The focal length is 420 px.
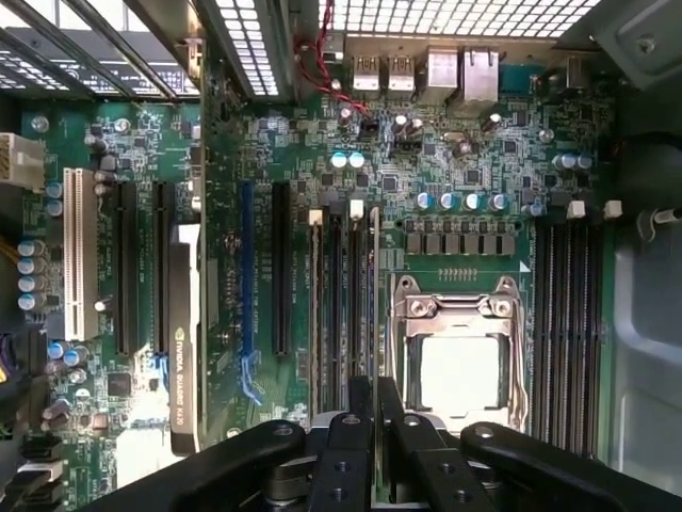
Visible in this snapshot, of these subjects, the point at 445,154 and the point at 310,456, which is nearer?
the point at 310,456

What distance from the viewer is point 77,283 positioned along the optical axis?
0.675ft

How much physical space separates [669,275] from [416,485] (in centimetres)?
19.0

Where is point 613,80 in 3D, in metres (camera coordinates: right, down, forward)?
(0.152, -0.100, 0.230)

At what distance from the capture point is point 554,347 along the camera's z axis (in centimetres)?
23.0

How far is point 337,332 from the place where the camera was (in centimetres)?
22.5

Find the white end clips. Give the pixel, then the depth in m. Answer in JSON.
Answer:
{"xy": [315, 217], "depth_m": 0.205}

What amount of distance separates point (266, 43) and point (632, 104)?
0.640 ft

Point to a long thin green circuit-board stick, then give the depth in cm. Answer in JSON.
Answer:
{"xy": [374, 305], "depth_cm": 22.4}

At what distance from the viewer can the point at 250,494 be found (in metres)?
0.09

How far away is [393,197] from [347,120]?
0.155 feet

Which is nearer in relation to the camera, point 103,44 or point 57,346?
point 103,44

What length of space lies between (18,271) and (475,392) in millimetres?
248

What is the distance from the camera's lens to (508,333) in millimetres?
227

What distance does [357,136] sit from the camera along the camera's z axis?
22.5cm

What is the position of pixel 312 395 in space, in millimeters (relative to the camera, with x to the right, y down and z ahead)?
(-15, 72, 225)

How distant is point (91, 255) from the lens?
0.21 metres

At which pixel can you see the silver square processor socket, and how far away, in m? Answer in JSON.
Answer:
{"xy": [459, 363], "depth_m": 0.225}

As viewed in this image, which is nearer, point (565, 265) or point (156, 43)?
point (156, 43)

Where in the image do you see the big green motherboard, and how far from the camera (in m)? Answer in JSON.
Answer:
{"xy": [470, 159], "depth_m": 0.229}

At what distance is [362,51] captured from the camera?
20.1cm
